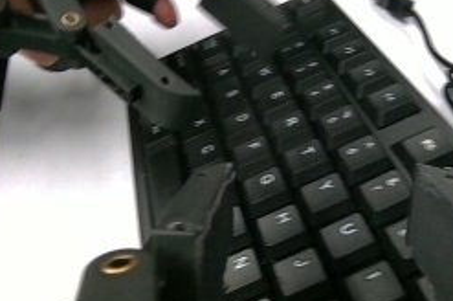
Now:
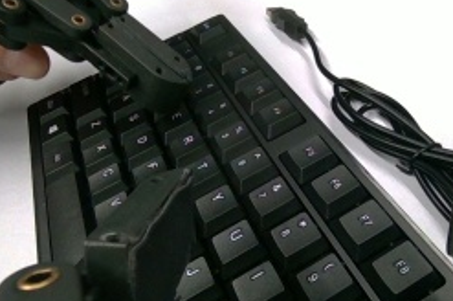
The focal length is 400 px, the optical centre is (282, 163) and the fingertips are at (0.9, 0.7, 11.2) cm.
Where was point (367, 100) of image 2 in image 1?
out of view
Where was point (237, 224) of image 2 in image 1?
[349, 217]
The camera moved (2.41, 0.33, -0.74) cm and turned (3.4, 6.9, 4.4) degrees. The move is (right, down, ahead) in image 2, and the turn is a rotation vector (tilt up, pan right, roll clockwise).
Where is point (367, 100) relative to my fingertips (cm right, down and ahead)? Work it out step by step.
Match in image 1: out of view, so can't triangulate
Depth ≈ 18.7 cm
Right of the camera = (x - centre x) × depth / focal length = (367 - 282) × 18.7 / 400 = 4.0 cm
Down from the camera = (y - centre y) × depth / focal length = (100 - 163) × 18.7 / 400 = -2.9 cm
Offset = (right, down, depth) - fingertips = (4.0, -2.9, 18.7) - (0.9, 0.7, 11.2) = (3.1, -3.6, 7.5) cm
Between the fingers? no
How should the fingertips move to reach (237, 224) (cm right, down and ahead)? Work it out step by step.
Match in image 1: (349, 217)
Lens distortion: small
With the camera's turn undone = (349, 217) rotated by (-3.4, -6.9, -4.4) degrees = (305, 237)
Parallax in x = 305 - 237 = 68 px
Pixels from centre = 305 - 282 = 23 px
Depth = (focal length × move right - pixels from centre × move ahead) / parallax = (400 × 2.41 - 23 × (-0.74)) / 68 = (964 - (-17.02)) / 68 = 981.02 / 68 = 14.4 cm
Right of the camera = (x - centre x) × depth / focal length = (237 - 282) × 14.4 / 400 = -1.6 cm
Down from the camera = (y - centre y) × depth / focal length = (224 - 163) × 14.4 / 400 = 2.2 cm
Offset = (right, down, depth) - fingertips = (-1.6, 2.2, 14.4) - (0.9, 0.7, 11.2) = (-2.5, 1.5, 3.2) cm
Between the fingers? no
